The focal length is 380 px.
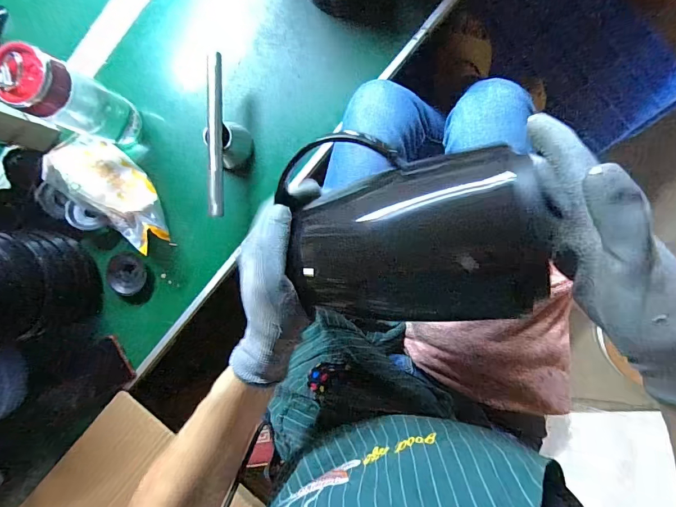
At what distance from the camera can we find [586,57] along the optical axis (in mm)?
865

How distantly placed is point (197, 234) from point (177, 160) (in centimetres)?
11.1

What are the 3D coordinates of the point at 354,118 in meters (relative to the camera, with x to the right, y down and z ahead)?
(0.019, -0.160, 0.458)

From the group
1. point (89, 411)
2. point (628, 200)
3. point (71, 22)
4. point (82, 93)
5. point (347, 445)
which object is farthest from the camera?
point (89, 411)

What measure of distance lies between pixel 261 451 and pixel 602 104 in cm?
99.0

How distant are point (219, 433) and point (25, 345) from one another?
1.327 feet

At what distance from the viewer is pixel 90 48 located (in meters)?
0.562

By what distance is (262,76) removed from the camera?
0.541 metres

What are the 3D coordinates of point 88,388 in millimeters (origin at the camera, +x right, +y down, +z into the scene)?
(-462, 250, 693)

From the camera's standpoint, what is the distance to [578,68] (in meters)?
0.875

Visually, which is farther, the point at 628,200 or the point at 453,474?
the point at 453,474

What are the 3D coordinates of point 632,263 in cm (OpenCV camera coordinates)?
(15.7, 0.6, 21.0)

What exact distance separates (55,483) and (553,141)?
2.414ft

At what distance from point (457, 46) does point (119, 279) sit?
0.804 m

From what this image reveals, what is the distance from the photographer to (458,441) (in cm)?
31.8

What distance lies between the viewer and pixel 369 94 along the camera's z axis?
459 mm

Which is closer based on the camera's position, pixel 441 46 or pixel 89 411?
pixel 89 411

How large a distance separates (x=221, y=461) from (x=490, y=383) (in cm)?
29.3

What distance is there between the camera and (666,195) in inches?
46.33

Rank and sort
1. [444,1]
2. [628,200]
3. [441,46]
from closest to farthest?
[628,200], [444,1], [441,46]

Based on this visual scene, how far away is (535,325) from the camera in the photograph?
16.48 inches

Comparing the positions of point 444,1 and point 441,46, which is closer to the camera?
point 444,1

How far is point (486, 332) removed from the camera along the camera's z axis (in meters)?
0.423
